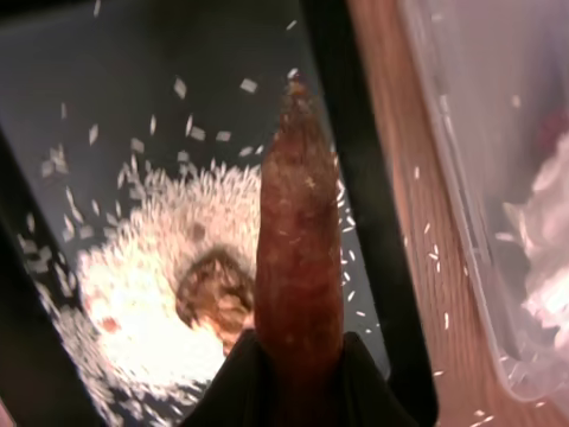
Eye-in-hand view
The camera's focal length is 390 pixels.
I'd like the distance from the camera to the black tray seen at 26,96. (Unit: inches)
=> 6.9 inches.
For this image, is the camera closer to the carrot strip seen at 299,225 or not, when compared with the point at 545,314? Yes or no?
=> Yes.
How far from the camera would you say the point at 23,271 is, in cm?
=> 19.2 centimetres.
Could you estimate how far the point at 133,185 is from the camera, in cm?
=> 19.1 centimetres.
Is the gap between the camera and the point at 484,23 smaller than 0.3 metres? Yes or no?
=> Yes.
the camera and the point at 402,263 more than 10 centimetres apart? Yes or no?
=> Yes.
